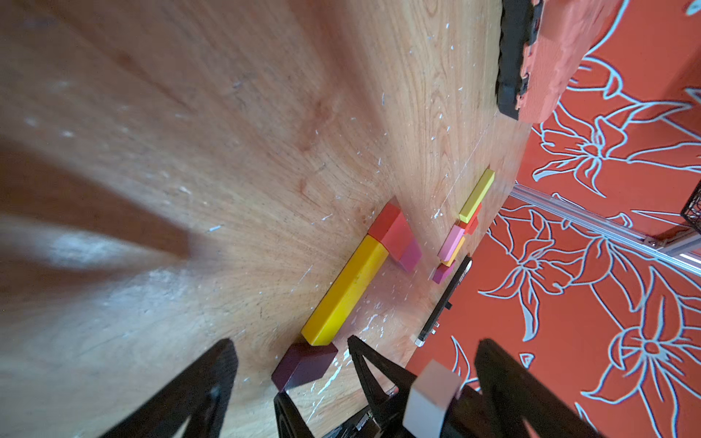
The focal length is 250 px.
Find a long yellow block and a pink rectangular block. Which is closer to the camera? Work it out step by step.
Long yellow block: pixel (325, 323), depth ≈ 18.9 cm
Pink rectangular block: pixel (456, 233), depth ≈ 41.3 cm
Depths: 18.9 < 41.3
Closer: long yellow block
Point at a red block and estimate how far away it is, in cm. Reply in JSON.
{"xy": [390, 230], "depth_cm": 20.0}
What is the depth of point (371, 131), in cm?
15.0
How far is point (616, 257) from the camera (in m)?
0.704
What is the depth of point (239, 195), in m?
0.104
